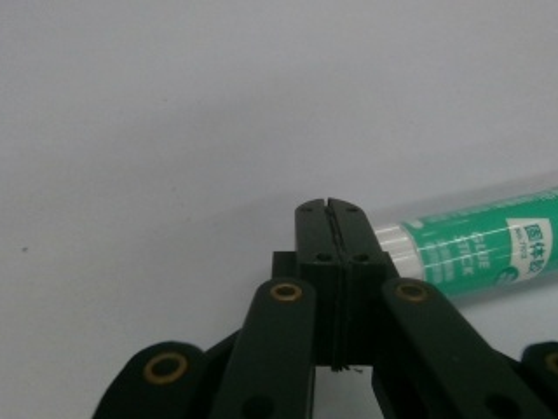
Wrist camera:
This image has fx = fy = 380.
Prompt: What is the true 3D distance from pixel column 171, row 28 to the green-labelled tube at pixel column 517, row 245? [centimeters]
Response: 16.0 centimeters

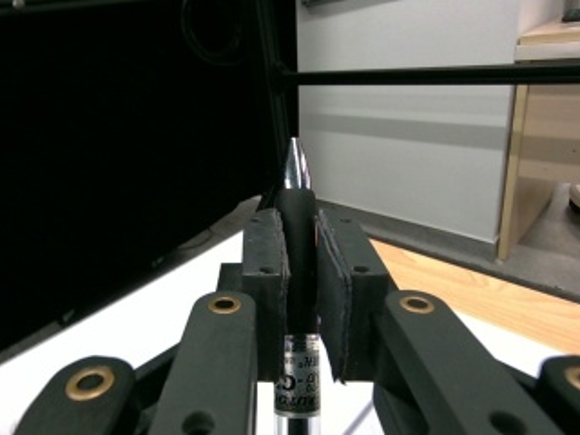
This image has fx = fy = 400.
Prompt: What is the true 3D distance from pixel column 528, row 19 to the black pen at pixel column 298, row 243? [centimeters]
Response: 140.7 centimeters

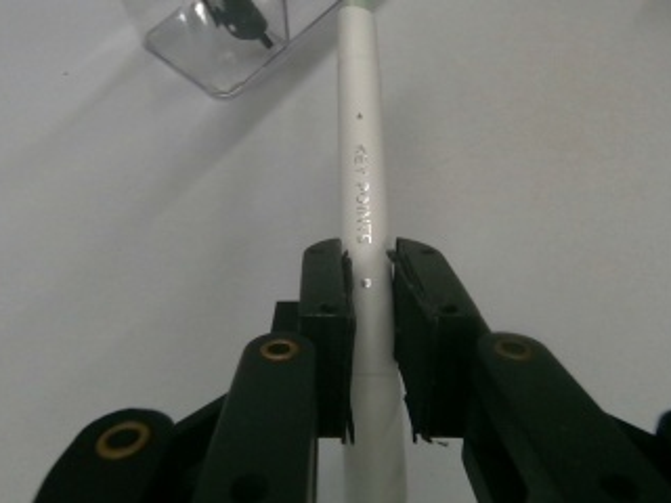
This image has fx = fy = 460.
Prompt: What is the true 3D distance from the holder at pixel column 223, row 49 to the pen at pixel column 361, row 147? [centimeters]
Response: 14.6 centimeters

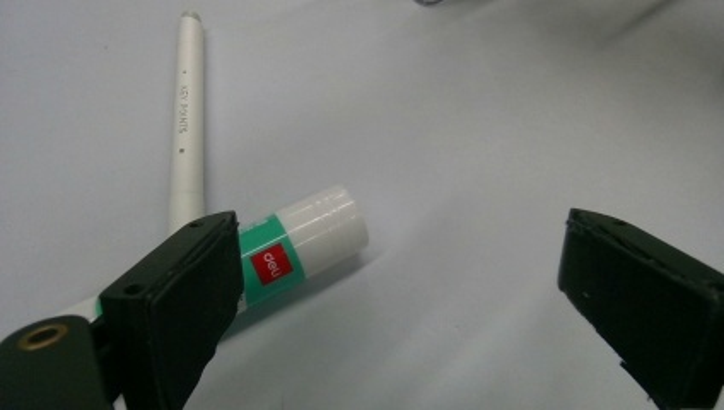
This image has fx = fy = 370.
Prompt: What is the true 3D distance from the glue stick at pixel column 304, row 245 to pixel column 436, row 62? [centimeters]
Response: 14.0 centimeters

